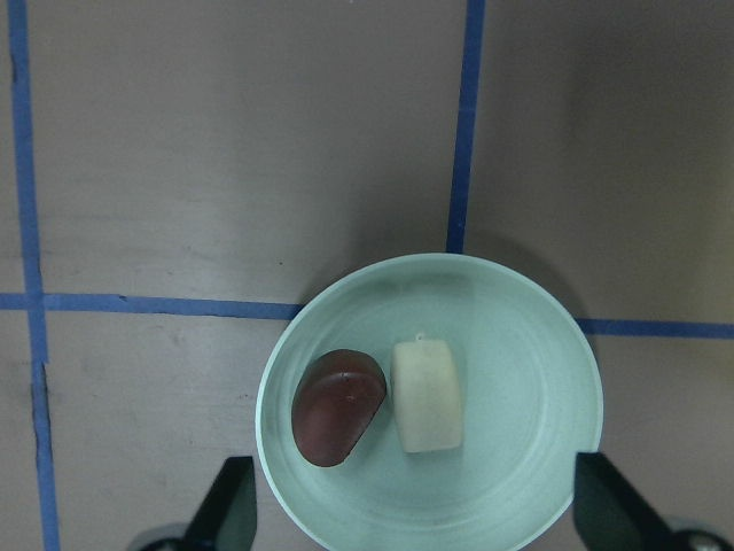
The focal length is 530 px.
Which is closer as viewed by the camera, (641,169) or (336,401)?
(336,401)

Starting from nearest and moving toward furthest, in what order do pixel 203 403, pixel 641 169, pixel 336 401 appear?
1. pixel 336 401
2. pixel 641 169
3. pixel 203 403

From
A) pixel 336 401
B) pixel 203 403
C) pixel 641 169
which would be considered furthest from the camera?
pixel 203 403

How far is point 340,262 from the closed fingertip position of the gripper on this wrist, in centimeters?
16.2

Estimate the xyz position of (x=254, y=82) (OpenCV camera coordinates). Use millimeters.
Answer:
(-63, -103, 284)

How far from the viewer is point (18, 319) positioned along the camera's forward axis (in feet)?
1.01

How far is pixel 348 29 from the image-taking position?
28.0 centimetres

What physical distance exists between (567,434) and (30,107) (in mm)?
353

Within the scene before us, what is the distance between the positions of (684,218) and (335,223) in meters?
0.20

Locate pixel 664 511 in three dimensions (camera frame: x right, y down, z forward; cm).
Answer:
(19.3, 15.6, 34.8)

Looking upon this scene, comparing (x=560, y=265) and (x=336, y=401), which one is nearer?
(x=336, y=401)

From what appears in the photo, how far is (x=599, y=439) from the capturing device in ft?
1.00

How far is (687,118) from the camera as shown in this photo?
295 mm

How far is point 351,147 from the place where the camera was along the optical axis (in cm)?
29.2

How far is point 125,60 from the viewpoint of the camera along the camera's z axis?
0.916 feet

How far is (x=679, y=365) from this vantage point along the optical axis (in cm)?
32.6

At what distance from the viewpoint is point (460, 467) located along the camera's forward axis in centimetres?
33.3

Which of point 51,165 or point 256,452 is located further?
point 256,452

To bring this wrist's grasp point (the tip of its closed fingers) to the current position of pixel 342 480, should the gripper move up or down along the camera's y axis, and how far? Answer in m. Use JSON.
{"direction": "down", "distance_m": 0.069}

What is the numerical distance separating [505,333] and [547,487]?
98mm

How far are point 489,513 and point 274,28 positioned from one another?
12.25 inches

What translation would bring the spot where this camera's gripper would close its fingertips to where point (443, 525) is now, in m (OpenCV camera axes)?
(0.033, 0.100, 0.176)

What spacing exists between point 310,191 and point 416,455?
0.17 metres

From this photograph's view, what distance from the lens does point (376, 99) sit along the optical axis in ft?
0.94

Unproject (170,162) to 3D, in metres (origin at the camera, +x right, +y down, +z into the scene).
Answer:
(-0.111, -0.061, 0.291)

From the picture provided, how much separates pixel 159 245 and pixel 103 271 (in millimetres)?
36

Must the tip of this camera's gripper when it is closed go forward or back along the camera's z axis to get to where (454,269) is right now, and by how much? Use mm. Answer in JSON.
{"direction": "forward", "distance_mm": 132}
